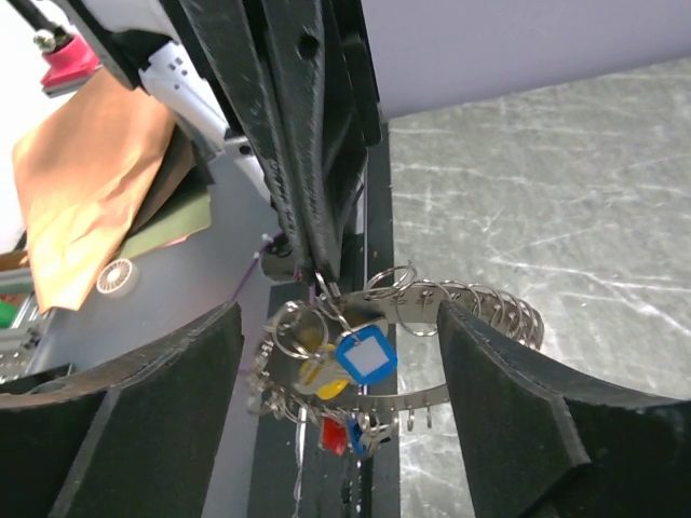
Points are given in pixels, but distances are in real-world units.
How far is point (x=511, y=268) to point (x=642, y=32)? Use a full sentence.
Point (x=642, y=32) lies at a distance from point (x=511, y=268) of about 44.2 centimeters.

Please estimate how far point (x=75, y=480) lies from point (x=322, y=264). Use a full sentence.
The distance from point (x=75, y=480) to point (x=322, y=264) is 9.8 centimeters.

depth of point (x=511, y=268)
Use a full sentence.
Along the camera's viewing axis, point (x=511, y=268) is 49.8 centimeters out.

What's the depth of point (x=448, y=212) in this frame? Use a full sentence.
The camera sees point (x=448, y=212) at a depth of 57.1 centimeters.

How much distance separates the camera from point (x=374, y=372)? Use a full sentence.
From the viewpoint of this photo, point (x=374, y=372) is 16.5 centimeters away.

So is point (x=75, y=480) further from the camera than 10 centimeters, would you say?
no

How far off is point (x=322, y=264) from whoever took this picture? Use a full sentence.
The camera is separated from point (x=322, y=264) by 15.2 centimeters.

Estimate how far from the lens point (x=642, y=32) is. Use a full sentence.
The camera is separated from point (x=642, y=32) by 62.3 centimeters.

